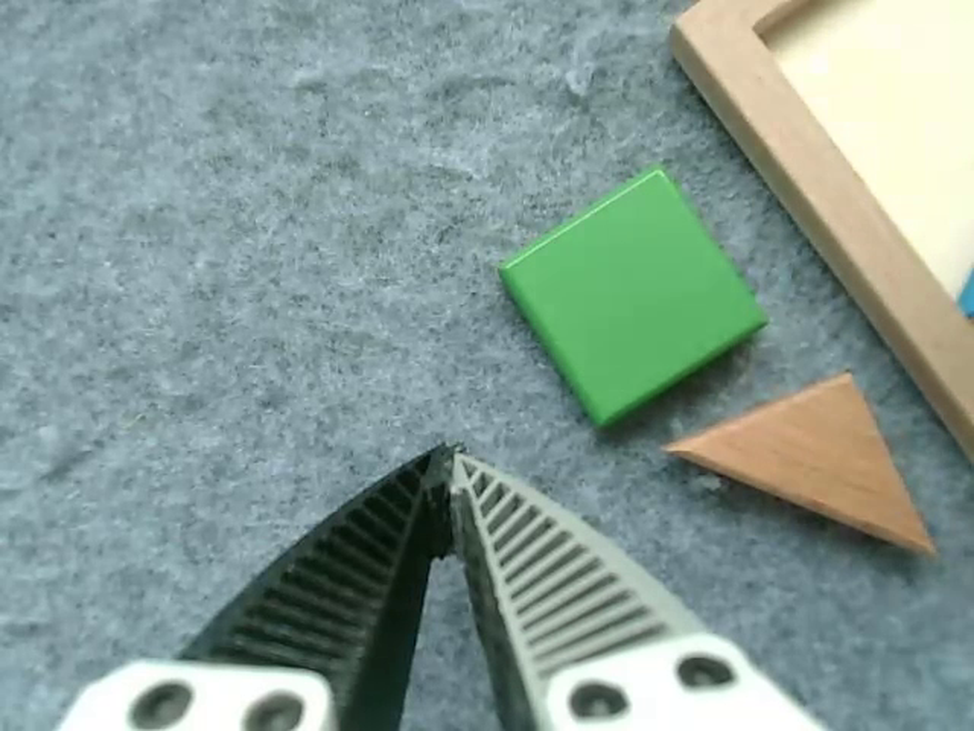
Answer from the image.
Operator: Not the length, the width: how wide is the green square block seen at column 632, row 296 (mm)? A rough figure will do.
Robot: 34
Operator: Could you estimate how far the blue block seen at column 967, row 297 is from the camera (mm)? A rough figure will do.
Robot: 120
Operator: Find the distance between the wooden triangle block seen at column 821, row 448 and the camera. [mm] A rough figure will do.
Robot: 117
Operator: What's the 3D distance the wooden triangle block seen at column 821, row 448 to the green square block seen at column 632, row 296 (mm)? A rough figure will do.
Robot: 41
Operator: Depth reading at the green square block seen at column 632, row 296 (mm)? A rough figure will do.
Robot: 122
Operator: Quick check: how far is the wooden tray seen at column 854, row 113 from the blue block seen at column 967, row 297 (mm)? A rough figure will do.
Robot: 39
